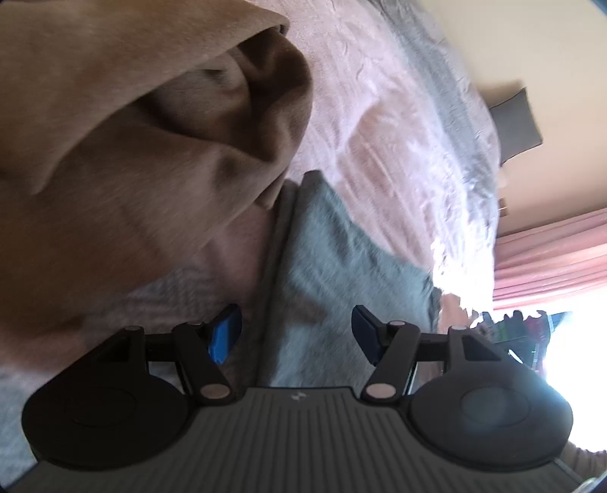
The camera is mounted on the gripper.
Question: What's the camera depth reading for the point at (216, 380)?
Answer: 2.5 inches.

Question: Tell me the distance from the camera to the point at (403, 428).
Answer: 1.8 inches.

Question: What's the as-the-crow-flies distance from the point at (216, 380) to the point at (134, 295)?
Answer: 2.5 inches.

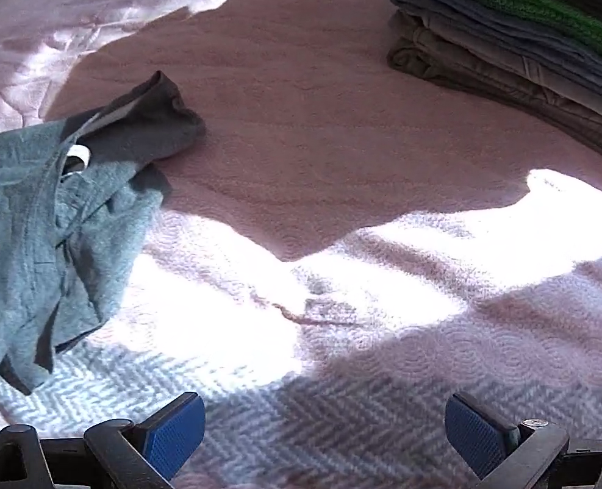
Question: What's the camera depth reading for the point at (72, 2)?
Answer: 19.1 inches.

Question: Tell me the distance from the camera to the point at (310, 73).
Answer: 15.1 inches.

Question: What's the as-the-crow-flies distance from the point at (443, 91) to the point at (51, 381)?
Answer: 14.5 inches.

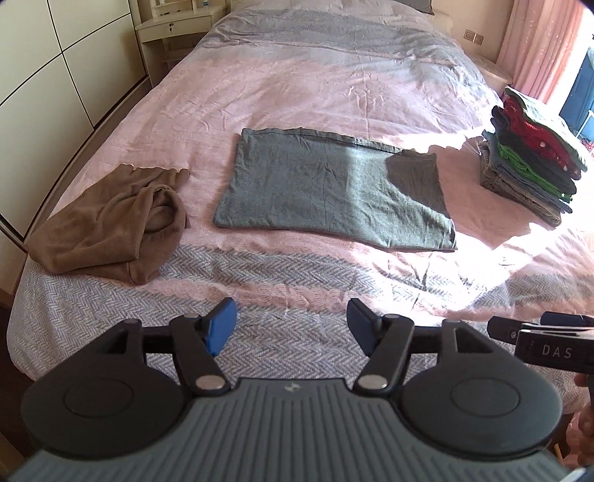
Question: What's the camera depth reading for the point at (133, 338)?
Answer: 3.0 inches.

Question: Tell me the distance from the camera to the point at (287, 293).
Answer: 15.8 inches.

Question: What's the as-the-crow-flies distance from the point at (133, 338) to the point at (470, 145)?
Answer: 37.1 inches.

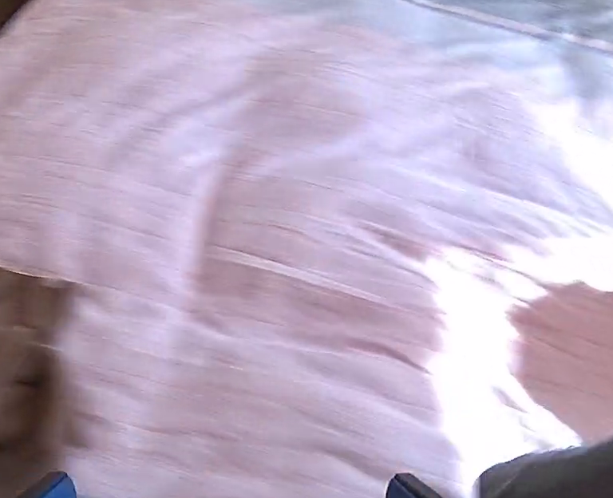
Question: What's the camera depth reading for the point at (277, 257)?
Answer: 23.0 inches.

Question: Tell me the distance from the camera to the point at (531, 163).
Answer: 31.7 inches.

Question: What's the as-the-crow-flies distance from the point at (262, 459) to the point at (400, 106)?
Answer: 22.1 inches.

